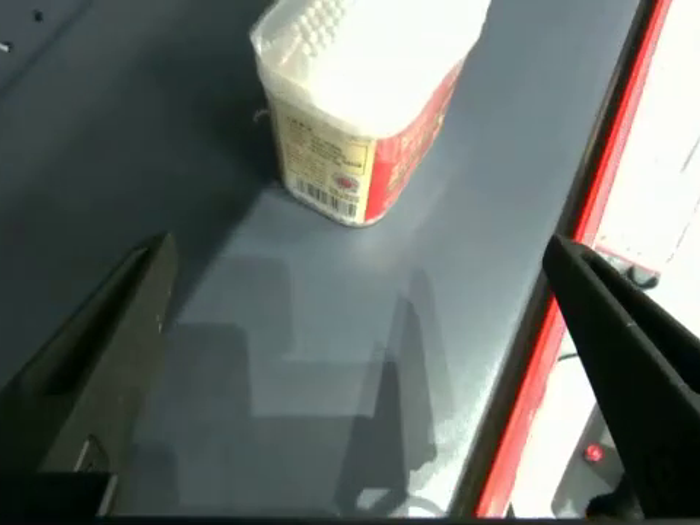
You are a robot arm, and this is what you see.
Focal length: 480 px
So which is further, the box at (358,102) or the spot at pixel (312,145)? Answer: spot at pixel (312,145)
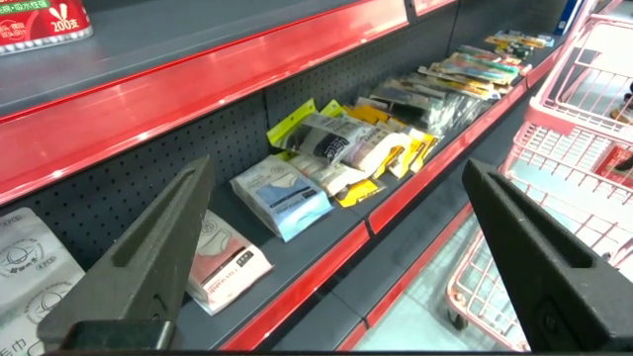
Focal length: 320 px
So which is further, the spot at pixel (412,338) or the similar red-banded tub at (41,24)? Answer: spot at pixel (412,338)
